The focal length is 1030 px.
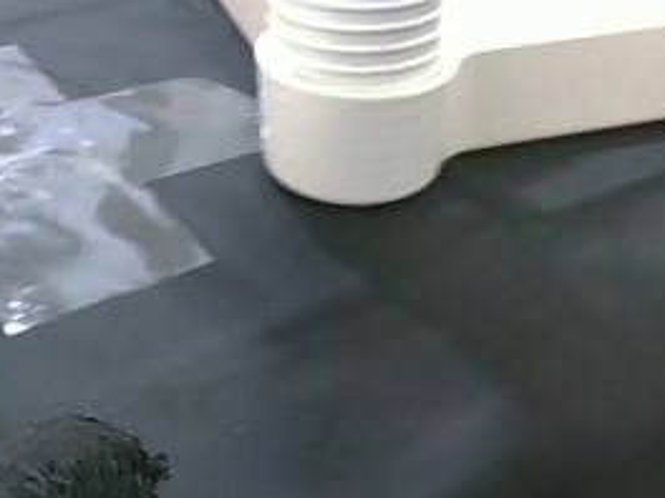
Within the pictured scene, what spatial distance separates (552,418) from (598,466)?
1.6 cm

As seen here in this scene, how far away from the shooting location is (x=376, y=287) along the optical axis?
0.855 feet

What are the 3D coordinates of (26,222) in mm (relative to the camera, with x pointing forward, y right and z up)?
(275, -79, 6)

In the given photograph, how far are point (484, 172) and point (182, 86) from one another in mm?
101

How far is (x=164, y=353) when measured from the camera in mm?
240

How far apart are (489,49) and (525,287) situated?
7.0 cm

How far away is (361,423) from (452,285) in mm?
53

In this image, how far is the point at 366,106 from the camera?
0.26 metres

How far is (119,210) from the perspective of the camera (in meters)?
0.28

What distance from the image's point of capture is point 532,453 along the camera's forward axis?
0.743 ft

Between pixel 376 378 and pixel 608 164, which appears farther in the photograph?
pixel 608 164

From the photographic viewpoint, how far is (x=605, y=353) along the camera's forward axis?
250 mm

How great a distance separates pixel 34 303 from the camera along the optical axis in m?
0.25

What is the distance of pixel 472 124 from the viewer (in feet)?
0.99

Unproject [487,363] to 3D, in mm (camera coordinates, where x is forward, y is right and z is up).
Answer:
(243, 37, -27)

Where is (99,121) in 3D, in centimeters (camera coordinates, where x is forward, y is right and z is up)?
(31.6, -6.9, 3.7)

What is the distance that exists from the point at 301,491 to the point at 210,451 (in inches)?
0.86

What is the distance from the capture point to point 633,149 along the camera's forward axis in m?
0.32
